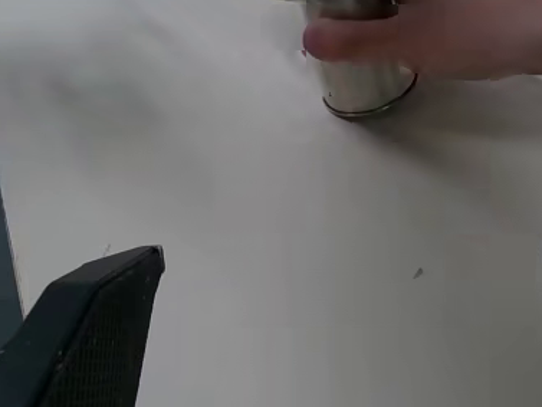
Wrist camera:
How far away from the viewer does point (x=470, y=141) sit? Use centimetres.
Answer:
30.7 centimetres.
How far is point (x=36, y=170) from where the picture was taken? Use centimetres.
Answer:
Around 35.1 centimetres.
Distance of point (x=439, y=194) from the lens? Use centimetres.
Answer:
28.3 centimetres or so.
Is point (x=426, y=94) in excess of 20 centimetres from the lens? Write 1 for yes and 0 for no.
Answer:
1
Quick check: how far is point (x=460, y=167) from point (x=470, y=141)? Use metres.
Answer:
About 0.022 metres apart.
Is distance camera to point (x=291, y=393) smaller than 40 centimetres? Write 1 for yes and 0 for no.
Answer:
1
